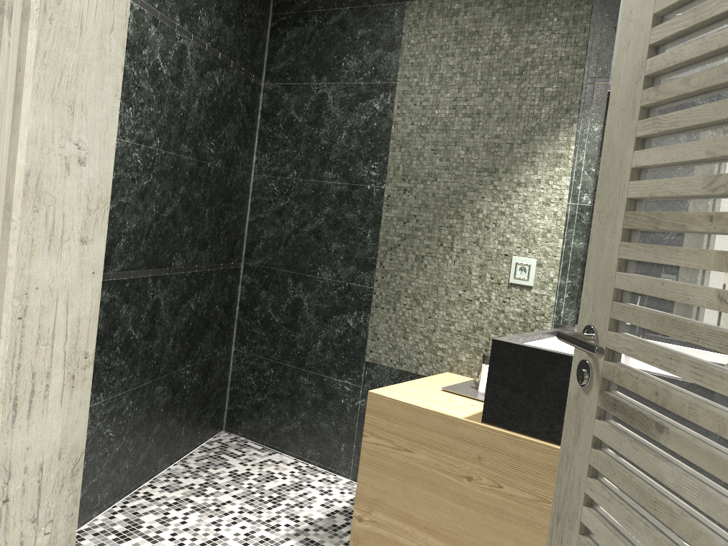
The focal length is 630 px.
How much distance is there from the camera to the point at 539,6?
2.86m

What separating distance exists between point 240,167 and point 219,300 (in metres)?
0.80

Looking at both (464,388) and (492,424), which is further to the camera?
(464,388)

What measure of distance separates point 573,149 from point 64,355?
2.43 m

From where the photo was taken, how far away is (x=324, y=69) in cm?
370

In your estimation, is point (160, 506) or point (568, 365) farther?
point (160, 506)

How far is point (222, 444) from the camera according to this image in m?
3.93

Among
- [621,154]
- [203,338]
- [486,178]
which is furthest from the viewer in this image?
[203,338]

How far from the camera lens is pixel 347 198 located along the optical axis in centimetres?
357

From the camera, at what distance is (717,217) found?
39.3 inches

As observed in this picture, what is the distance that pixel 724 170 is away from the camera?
1.02m

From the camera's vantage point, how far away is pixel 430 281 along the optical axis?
3.22m

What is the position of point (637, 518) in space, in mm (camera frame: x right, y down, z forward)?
(519, 471, 1144)

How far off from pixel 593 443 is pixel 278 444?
2.81 metres

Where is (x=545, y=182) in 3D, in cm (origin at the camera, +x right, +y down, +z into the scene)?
(84, -42, 283)

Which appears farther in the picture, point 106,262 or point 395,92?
point 395,92

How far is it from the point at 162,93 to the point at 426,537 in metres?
2.21

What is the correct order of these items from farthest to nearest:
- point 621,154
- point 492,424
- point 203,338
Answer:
point 203,338 → point 492,424 → point 621,154

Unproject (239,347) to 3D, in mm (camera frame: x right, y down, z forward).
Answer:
(-763, 463, 4099)

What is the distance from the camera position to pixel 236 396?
13.5 ft

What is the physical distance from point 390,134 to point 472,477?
6.14 feet

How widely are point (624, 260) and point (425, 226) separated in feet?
6.45

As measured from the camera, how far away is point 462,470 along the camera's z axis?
236cm
